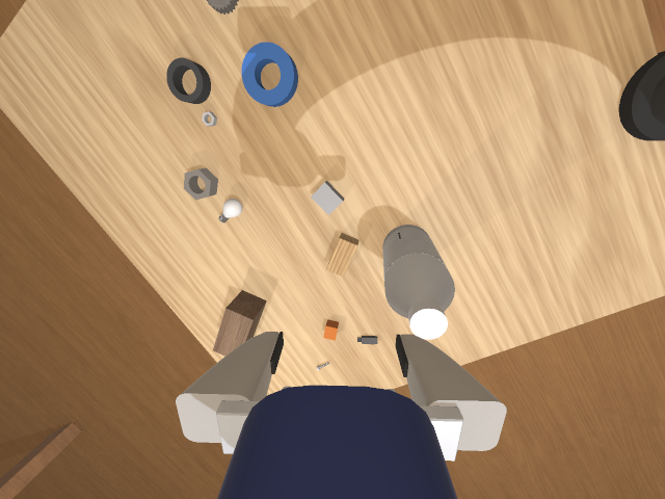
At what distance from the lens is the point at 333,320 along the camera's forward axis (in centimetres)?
46.4

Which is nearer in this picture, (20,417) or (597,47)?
(597,47)

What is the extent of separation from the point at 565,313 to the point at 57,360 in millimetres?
2291

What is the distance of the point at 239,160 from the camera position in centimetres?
39.5

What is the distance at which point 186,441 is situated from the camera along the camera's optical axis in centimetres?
168.1

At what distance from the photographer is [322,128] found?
364mm

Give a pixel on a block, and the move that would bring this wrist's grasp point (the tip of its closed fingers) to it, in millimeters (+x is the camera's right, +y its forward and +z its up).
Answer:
[327,198], offset (-10, 222, 117)

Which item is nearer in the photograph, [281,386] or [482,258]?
[482,258]

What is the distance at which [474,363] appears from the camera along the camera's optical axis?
120.1cm

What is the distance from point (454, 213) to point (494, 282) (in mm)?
118

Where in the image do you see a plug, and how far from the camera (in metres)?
[368, 340], 0.459 metres

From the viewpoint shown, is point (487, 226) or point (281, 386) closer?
point (487, 226)

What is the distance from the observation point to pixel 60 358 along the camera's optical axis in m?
1.587

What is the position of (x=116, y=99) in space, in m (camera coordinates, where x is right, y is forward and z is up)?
(-0.297, 0.390, 0.207)

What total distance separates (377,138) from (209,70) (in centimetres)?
23.1

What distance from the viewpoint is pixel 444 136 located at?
347 mm

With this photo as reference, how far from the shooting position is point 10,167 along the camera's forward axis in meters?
1.204

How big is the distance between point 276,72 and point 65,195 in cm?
137.5

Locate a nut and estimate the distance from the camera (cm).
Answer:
(194, 186), 40.8 cm

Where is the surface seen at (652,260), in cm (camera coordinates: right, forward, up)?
(40.7, 36.1, -1.4)

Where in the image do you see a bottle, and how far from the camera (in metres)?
(417, 281), 0.258 metres

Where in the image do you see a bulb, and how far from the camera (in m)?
(231, 209), 0.394 m
